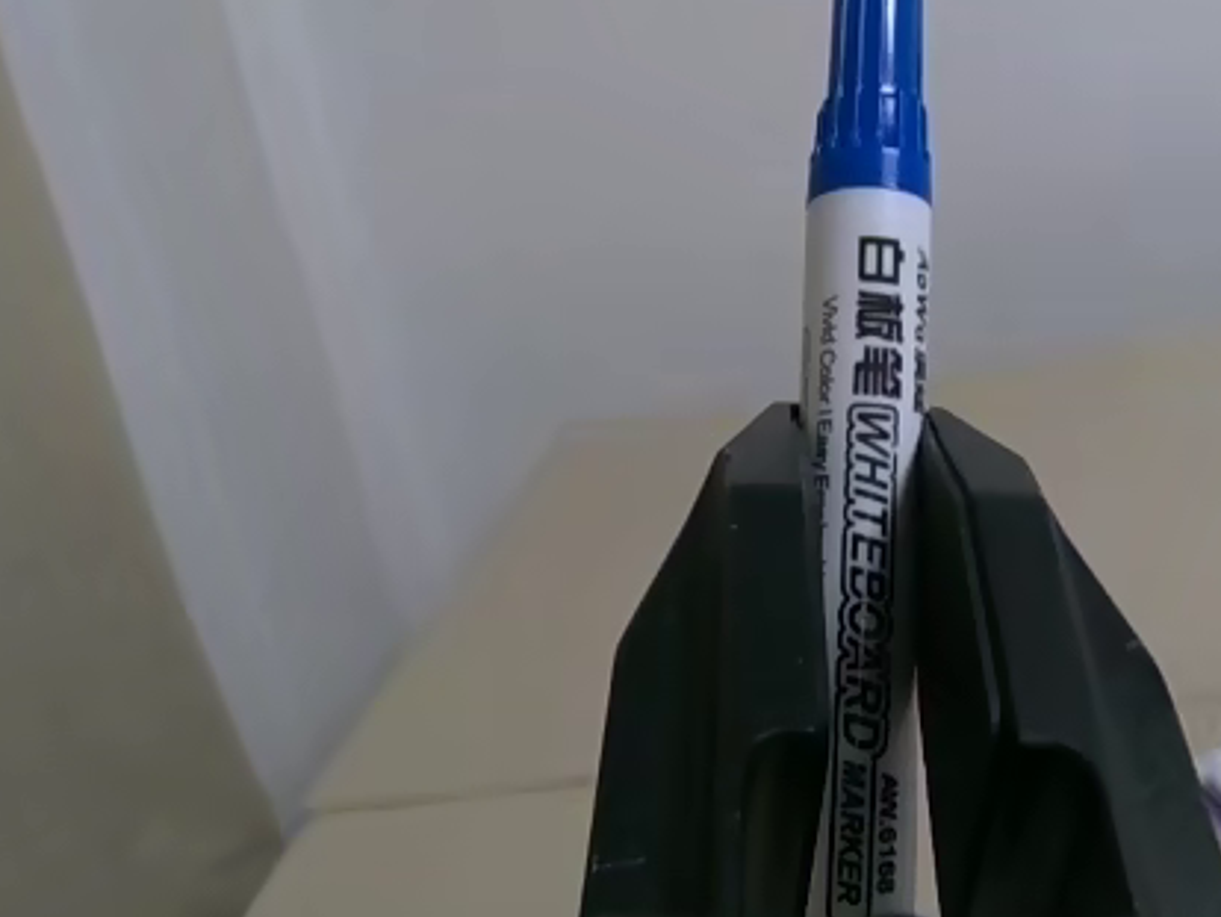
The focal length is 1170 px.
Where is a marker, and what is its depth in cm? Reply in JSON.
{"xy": [865, 219], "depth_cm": 12.1}
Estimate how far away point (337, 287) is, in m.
0.990
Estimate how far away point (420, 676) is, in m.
0.636
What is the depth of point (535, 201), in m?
0.954
